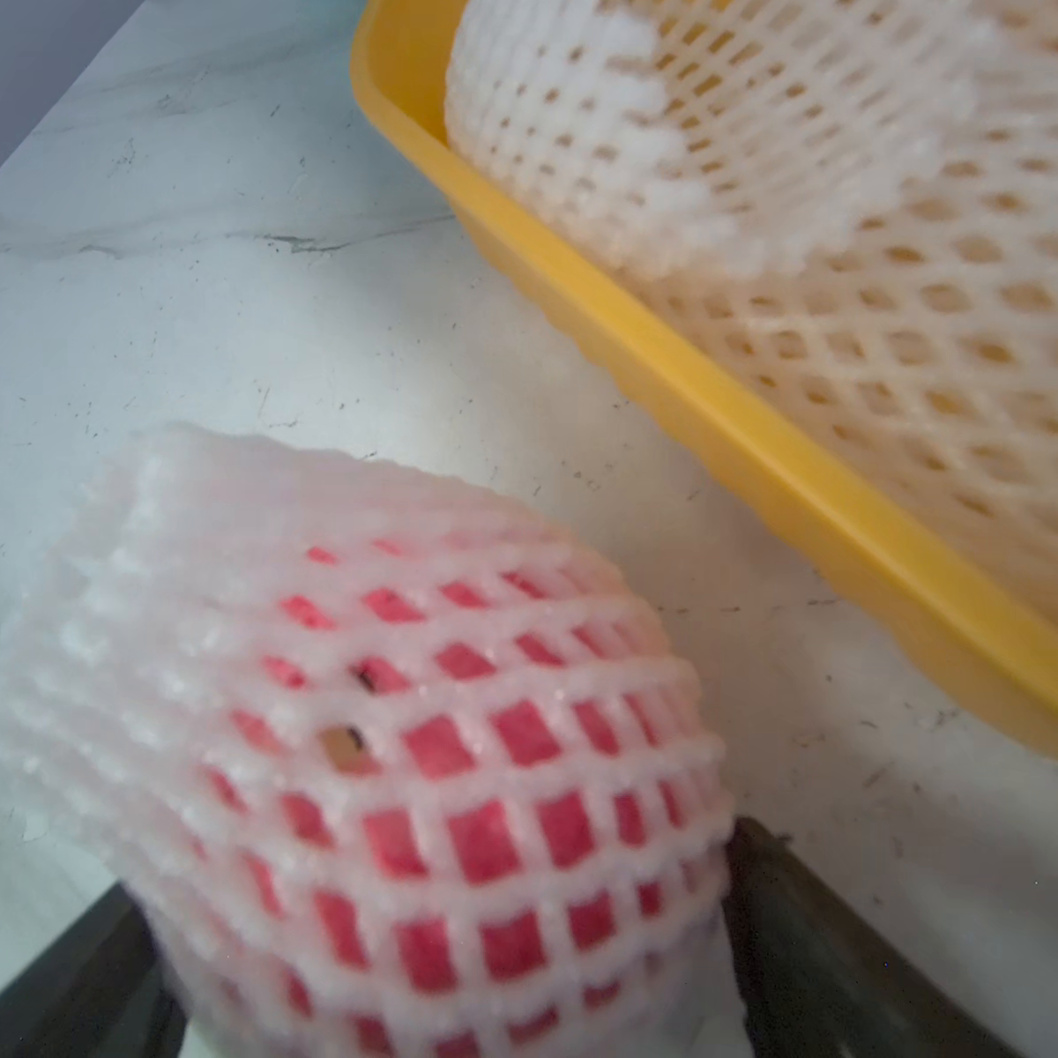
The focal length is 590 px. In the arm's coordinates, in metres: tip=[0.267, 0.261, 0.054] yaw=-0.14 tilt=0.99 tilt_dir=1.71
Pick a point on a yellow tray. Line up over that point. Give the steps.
Yellow tray: pixel (1016, 670)
Going straight down, the gripper lands at: (531, 850)
Gap right in the picture ~ 0.068 m
Gap up in the picture ~ 0.016 m
Picture right, in the arm's axes = (cos(yaw), sin(yaw)) = (cos(-0.14), sin(-0.14)) = (0.990, -0.140)
Picture up, in the arm's axes = (-sin(yaw), cos(yaw)) = (0.140, 0.990)
Move = gap right * picture right + gap up * picture up = 0.068 * (0.990, -0.140) + 0.016 * (0.140, 0.990) = (0.070, 0.006) m
New position = tip + move = (0.267, 0.261) + (0.070, 0.006) = (0.337, 0.267) m
Length of the move = sqrt(0.070**2 + 0.006**2) = 0.070 m
Lined up before moving (within 0.02 m)? 0.070 >= 0.02, so no
